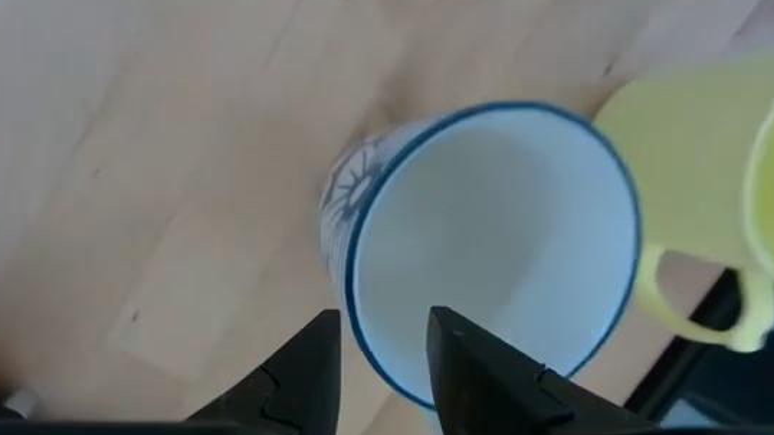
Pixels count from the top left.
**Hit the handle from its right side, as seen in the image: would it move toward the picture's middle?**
Yes.

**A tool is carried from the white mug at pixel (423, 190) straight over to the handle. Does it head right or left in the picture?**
Right.

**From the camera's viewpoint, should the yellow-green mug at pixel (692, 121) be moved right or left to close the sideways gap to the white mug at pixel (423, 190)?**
Left.

